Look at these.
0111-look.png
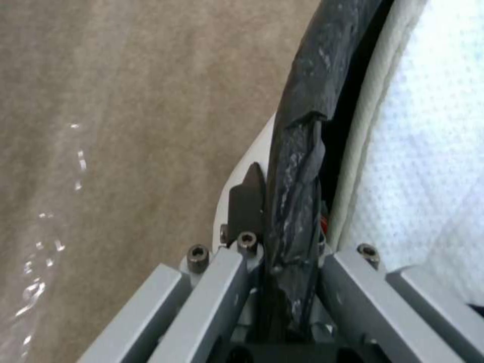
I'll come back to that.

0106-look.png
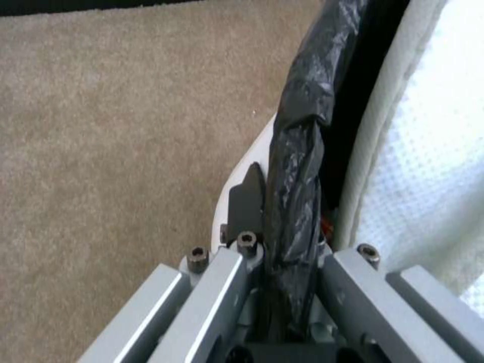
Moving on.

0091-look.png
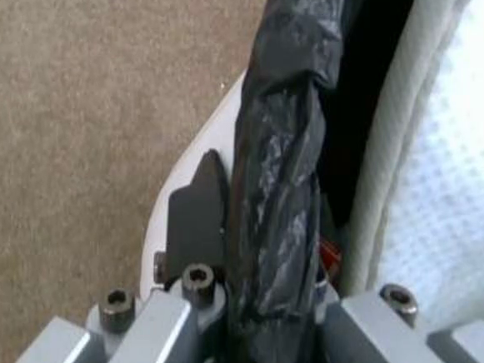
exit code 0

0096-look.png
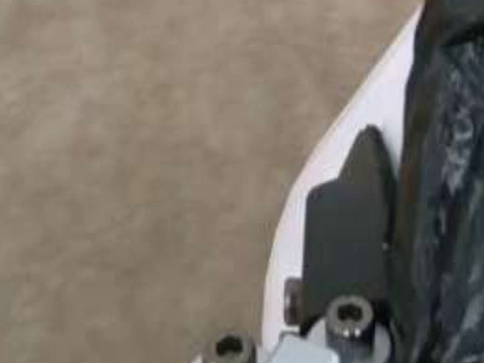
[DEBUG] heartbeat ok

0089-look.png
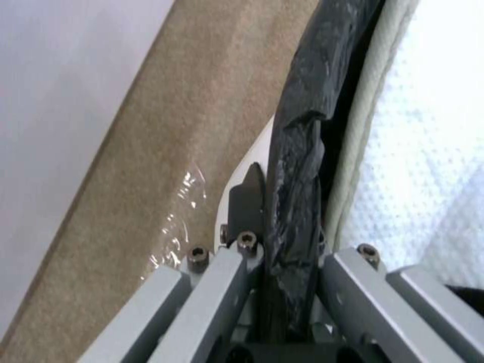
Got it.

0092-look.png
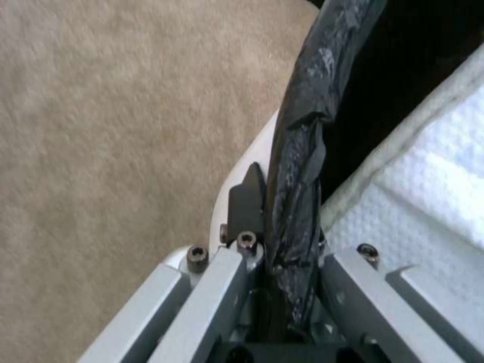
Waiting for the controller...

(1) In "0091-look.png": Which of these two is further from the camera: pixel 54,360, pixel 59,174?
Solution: pixel 59,174
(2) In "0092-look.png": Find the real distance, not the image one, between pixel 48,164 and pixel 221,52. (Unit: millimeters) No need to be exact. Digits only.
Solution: 391
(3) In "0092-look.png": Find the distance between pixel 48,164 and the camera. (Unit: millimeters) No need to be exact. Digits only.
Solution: 354
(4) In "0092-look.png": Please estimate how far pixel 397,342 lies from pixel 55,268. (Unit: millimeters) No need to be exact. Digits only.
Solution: 389
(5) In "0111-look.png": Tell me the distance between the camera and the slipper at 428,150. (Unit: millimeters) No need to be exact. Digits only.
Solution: 104
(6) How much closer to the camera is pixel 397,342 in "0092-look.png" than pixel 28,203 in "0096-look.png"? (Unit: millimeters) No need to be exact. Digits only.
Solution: 439
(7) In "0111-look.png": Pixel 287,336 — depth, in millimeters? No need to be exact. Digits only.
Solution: 82
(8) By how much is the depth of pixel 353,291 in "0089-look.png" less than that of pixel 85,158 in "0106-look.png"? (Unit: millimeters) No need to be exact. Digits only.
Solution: 377
